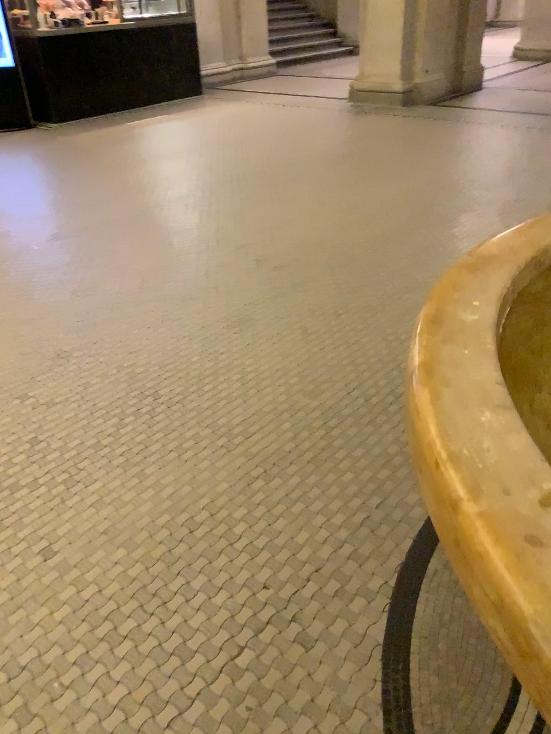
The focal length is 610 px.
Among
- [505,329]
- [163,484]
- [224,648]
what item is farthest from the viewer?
[163,484]

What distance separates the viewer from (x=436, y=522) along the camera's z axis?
0.71 metres

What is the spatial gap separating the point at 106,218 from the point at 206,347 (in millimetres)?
1992

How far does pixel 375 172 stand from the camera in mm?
4859

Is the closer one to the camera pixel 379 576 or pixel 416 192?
pixel 379 576

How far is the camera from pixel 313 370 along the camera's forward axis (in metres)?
2.40

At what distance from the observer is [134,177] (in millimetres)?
4980

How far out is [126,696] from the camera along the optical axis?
51.5 inches

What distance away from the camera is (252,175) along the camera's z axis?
4902 millimetres

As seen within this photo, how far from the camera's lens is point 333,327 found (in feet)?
8.87

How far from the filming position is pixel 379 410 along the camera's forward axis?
216cm

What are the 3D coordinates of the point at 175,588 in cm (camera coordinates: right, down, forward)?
(-25, 58, 154)

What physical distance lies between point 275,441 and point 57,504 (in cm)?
71

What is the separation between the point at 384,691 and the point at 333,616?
0.20 metres

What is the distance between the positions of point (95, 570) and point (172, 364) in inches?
40.5

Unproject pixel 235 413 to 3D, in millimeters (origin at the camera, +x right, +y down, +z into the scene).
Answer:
(-139, 193, 2174)

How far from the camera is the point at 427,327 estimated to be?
102 centimetres

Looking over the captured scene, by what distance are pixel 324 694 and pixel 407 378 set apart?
791mm

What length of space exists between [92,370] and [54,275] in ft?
3.64

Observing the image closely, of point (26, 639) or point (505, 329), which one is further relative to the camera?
point (26, 639)

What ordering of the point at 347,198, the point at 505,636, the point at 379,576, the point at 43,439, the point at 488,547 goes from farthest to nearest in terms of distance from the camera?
the point at 347,198 > the point at 43,439 > the point at 379,576 > the point at 488,547 > the point at 505,636

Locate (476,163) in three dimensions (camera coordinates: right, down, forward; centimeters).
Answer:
(165, -159, 495)
